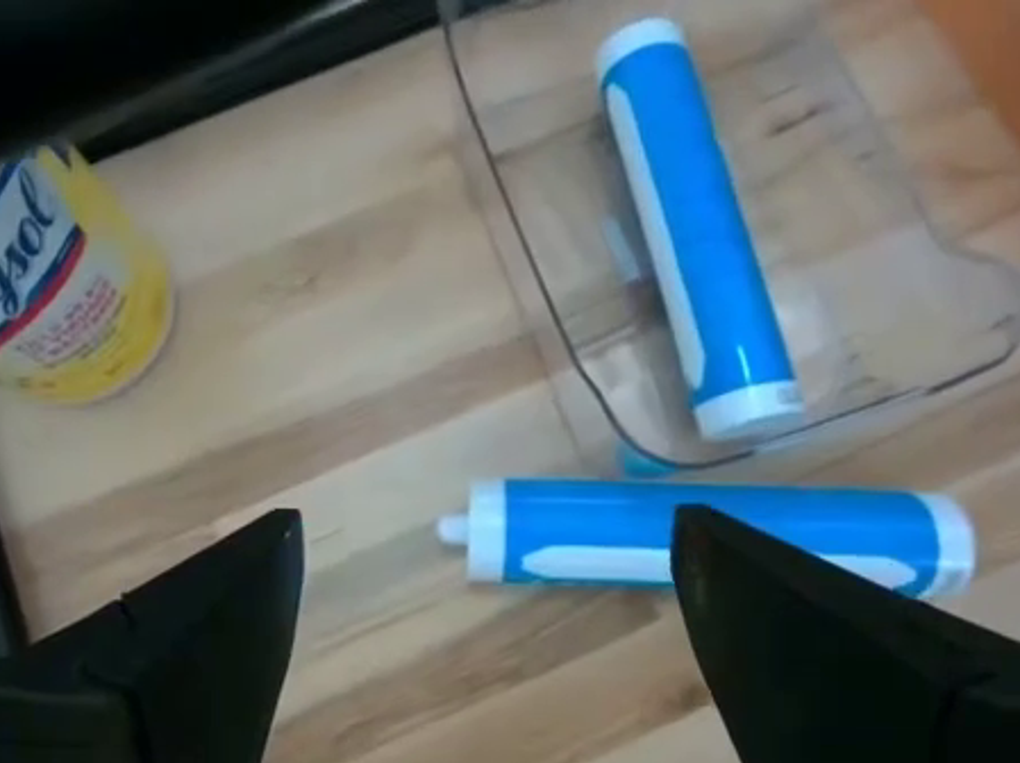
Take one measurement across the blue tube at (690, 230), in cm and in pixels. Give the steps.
Real size ≈ 4.6 cm
Edges: (647, 245), (740, 215)
Apparent size = √((740 - 647)² + (245 - 215)²) = 98 px
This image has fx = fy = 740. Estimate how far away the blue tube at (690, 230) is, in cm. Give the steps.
Depth = focal length · real size / apparent size = 740 · 4.6 / 98 = 34.7 cm
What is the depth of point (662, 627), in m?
0.356
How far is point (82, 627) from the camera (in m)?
0.070
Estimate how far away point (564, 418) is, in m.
0.382
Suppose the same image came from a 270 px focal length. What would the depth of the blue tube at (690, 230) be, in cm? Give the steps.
Depth = focal length · real size / apparent size = 270 · 4.6 / 98 = 12.7 cm
